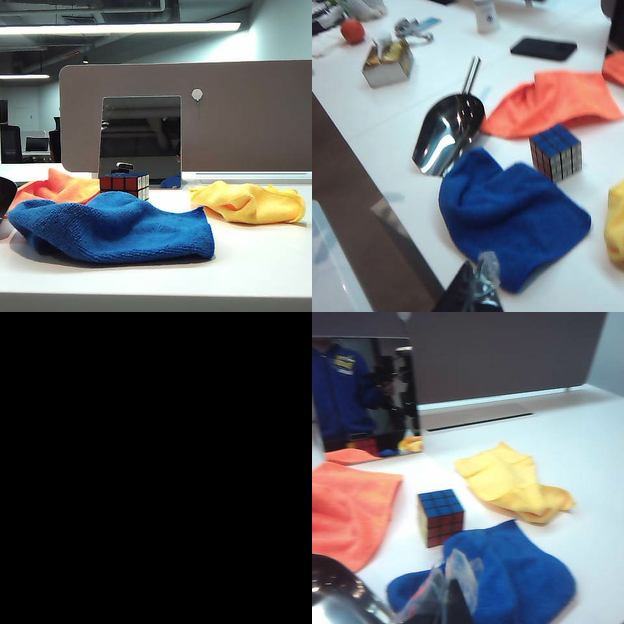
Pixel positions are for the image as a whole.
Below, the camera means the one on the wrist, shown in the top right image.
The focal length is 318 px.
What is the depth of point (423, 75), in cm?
83.6
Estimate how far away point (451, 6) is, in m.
1.215
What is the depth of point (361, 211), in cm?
163.7
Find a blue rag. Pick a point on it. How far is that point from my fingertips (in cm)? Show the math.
Where the fingertips would meet: at (476, 266), depth ~ 9.6 cm
Blue rag: at (508, 218), depth ~ 43.8 cm
Forward = object depth - fingertip depth = 43.8 - 9.6 = 34.2 cm
Right of the fingertips ~ 1.3 cm
Down from the fingertips ~ 6.7 cm
Total distance = sqrt(forward**2 + right**2 + down**2) = sqrt(34.2**2 + 1.3**2 + 6.7**2) = 34.9 cm
